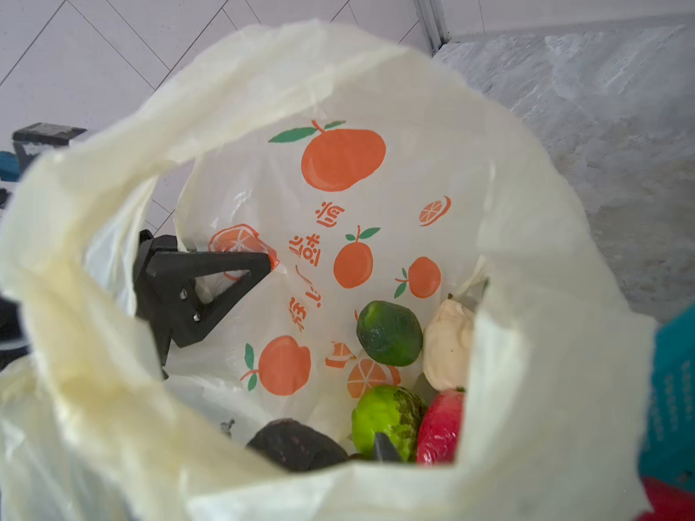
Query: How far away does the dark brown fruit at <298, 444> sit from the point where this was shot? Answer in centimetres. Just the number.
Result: 8.1
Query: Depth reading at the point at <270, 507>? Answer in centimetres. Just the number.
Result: 6.3
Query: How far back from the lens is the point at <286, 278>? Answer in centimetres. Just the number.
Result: 24.6
